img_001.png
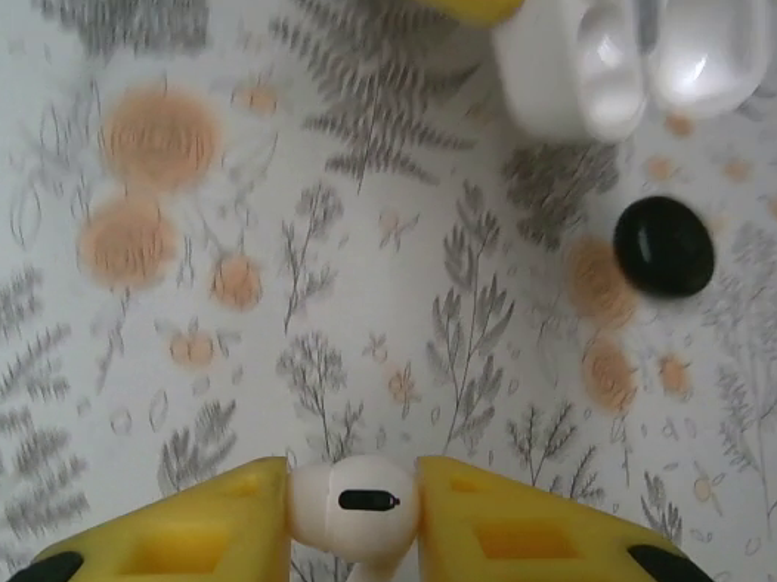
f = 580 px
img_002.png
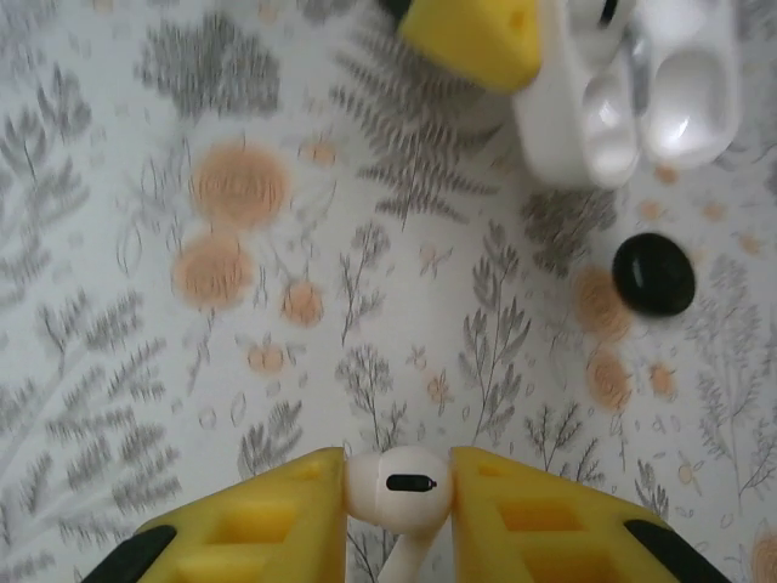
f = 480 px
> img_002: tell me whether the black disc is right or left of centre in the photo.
Right.
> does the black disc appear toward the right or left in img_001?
Right.
